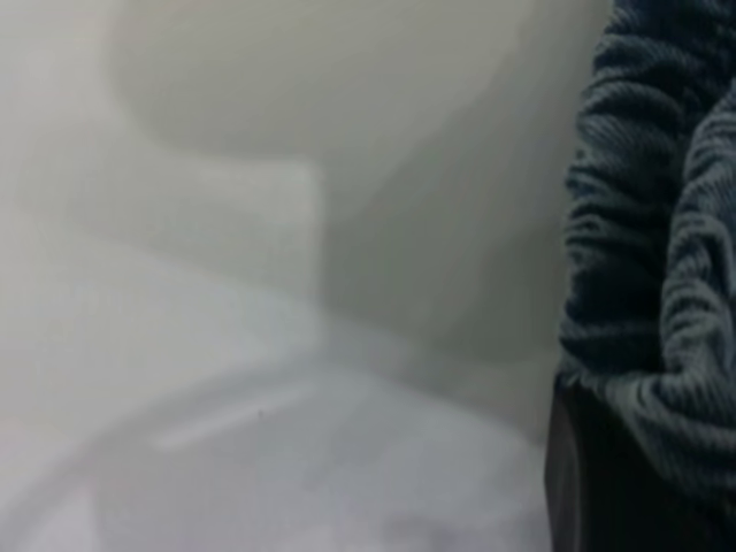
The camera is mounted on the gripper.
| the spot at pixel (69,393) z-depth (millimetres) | 126 |
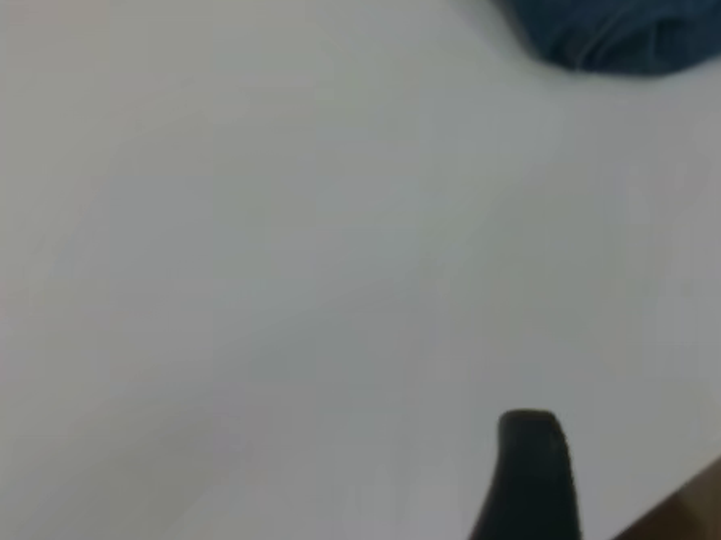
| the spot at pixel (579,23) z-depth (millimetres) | 497 |
